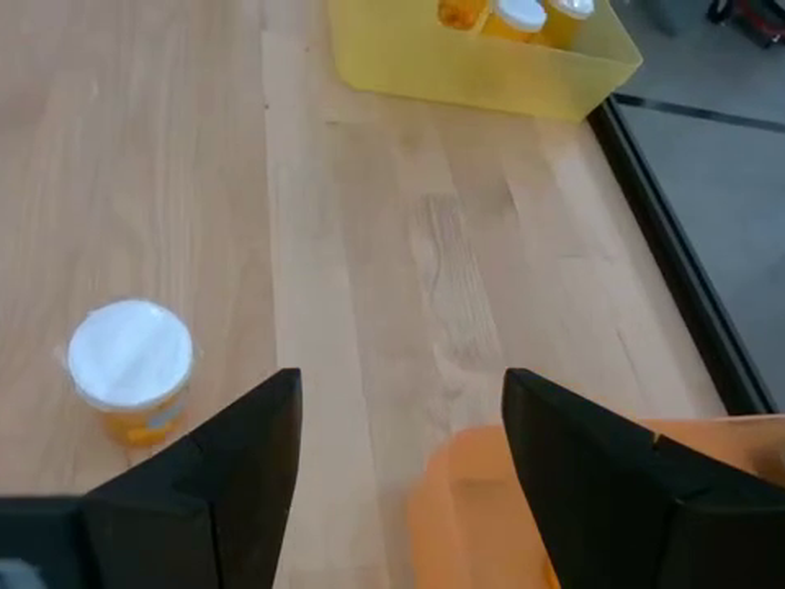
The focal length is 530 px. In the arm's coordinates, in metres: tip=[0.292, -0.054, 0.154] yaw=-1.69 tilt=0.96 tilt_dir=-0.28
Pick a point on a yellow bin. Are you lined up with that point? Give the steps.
Yellow bin: pixel (404, 56)
Spot straight below the gripper: (287, 530)
Offset right in the picture ≈ 0.059 m
Offset up in the picture ≈ 0.329 m
Picture right, in the arm's axes = (cos(yaw), sin(yaw)) = (cos(-1.69), sin(-1.69)) = (-0.119, -0.993)
Picture up, in the arm's axes = (-sin(yaw), cos(yaw)) = (0.993, -0.119)
Move = offset right × picture right + offset up × picture up = 0.059 × (-0.119, -0.993) + 0.329 × (0.993, -0.119) = (0.320, -0.098) m
Target = tip + move = (0.292, -0.054) + (0.320, -0.098) = (0.612, -0.152) m
Length of the move = √(0.320² + (-0.098)²) = 0.335 m
Lined up (within 0.02 m)? 0.335 ≥ 0.02, so no
